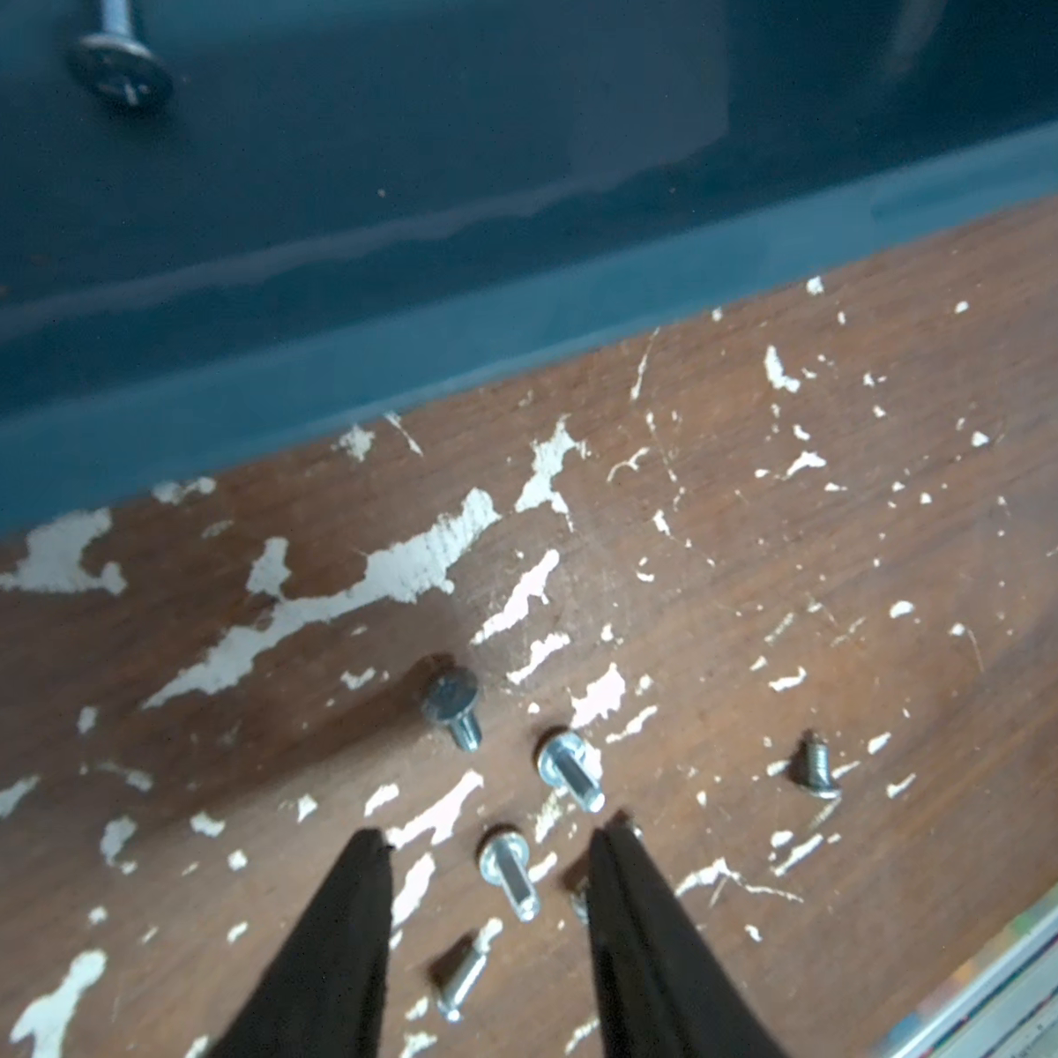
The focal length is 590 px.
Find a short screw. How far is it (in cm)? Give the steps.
Pixel: (454, 689)
Endpoints: (448, 668), (452, 738)
Size in pixels = √((452 - 448)² + (738 - 668)²) = 70 px
True size ≈ 1.3 cm
Depth = focal length · true size / size in pixels = 590 · 1.3 / 70 = 11.0 cm
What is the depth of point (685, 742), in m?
0.143
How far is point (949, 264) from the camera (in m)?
0.142
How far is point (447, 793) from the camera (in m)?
0.123
